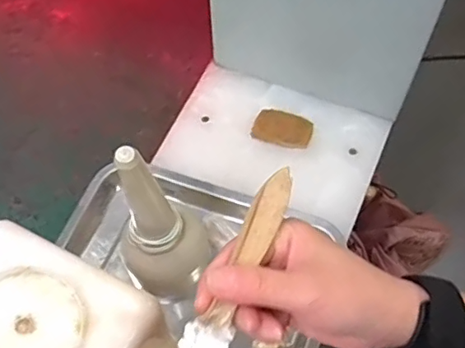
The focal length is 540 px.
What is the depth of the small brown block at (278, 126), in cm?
63.8
